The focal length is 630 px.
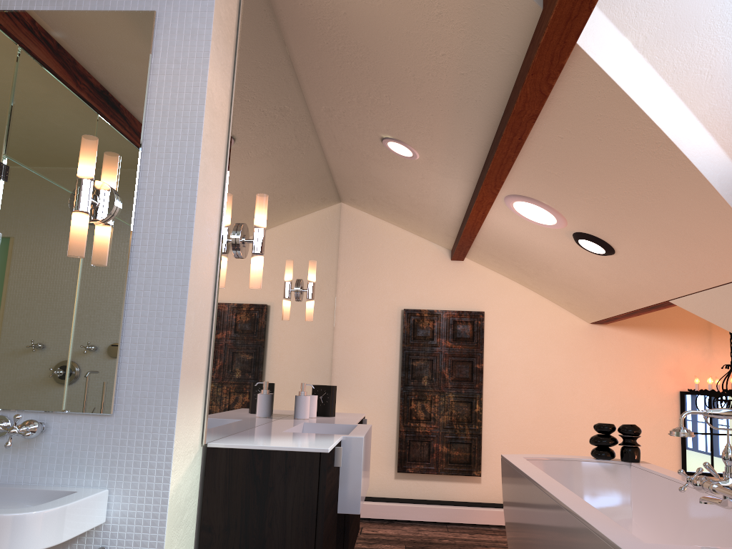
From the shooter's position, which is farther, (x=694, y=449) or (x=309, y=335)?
(x=694, y=449)

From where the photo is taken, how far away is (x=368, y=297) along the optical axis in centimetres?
518

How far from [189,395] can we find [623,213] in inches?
81.6

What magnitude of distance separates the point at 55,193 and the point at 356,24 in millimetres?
1290

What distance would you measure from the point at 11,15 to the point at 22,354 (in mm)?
1015

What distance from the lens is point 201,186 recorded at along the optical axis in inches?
70.4

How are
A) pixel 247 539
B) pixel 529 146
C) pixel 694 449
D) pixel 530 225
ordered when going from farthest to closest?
pixel 694 449, pixel 530 225, pixel 529 146, pixel 247 539

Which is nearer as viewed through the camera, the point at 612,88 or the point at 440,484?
the point at 612,88

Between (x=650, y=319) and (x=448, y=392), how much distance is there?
1.71 metres

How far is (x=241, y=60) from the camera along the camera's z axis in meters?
2.13

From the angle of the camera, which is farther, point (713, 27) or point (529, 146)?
point (529, 146)

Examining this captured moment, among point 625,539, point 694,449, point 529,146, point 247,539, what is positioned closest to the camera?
point 625,539

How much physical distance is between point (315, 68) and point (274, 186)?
0.68 metres

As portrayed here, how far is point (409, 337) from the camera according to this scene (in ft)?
16.6

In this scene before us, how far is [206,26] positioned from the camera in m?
1.85

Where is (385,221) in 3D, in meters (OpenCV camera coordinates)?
(0.16, -0.65, 5.28)

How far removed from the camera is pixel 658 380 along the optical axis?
4958 mm

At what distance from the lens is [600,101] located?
2.12 metres

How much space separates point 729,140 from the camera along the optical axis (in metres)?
2.28

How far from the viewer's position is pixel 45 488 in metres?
1.62

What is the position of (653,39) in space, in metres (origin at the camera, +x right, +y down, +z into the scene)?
(0.93, -0.84, 2.05)

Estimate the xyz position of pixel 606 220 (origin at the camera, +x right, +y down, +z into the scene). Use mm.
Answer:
(1145, -377, 3014)

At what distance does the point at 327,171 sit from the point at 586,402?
8.81 ft
